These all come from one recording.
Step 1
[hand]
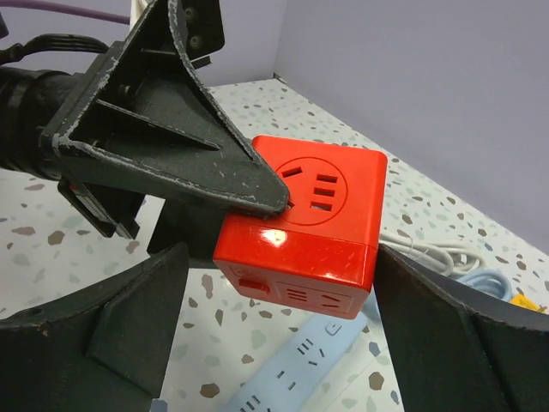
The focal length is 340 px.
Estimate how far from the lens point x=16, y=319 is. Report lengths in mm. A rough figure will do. ~71mm
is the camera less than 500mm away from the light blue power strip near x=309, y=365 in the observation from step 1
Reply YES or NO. YES
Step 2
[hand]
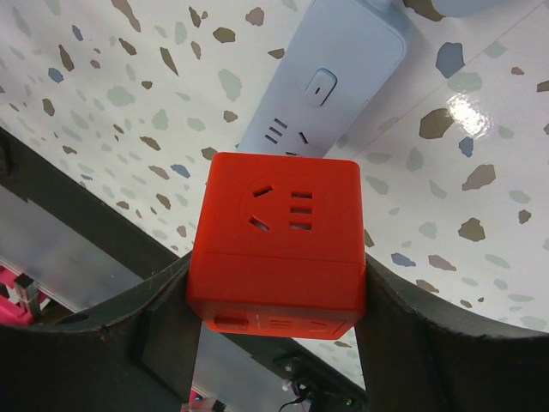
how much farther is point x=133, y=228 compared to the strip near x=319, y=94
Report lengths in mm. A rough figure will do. ~229mm
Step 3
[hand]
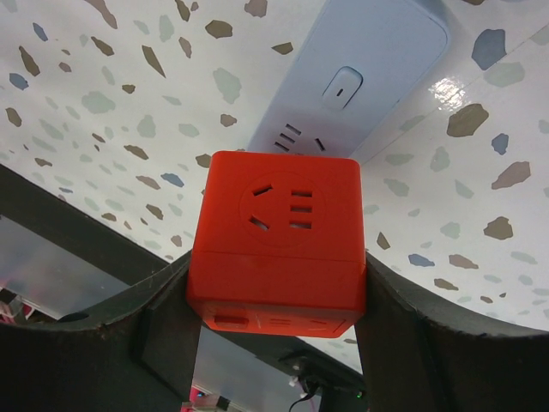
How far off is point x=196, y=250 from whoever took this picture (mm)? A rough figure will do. ~113mm
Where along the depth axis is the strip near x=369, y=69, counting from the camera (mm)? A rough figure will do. ~125mm
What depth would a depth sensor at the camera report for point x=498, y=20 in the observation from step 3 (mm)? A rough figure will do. ~124mm
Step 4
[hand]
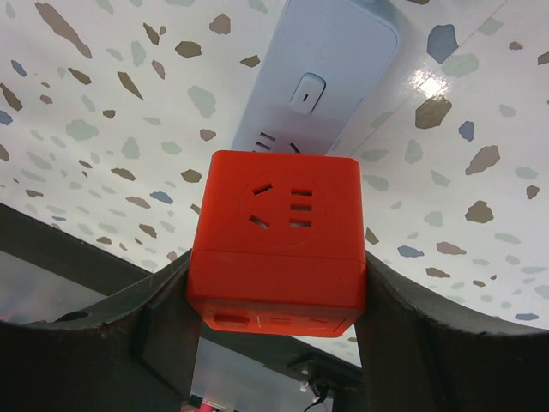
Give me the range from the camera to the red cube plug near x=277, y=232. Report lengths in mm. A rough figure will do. ~116mm
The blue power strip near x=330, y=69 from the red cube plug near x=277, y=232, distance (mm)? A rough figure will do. ~67mm
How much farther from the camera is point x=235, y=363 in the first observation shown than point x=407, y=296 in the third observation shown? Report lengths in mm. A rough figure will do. 218mm
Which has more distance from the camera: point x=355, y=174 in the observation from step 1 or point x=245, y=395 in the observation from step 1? point x=245, y=395 in the observation from step 1
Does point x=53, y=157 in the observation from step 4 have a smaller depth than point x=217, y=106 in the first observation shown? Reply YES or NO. NO
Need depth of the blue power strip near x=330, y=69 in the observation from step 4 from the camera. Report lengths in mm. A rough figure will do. ~131mm
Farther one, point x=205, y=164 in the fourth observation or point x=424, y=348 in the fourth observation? point x=205, y=164 in the fourth observation
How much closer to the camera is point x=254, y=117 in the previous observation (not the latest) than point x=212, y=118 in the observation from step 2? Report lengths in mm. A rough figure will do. 40mm
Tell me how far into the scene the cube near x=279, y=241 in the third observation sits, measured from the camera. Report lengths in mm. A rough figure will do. ~114mm
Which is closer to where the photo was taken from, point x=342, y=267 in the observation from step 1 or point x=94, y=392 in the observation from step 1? point x=94, y=392 in the observation from step 1
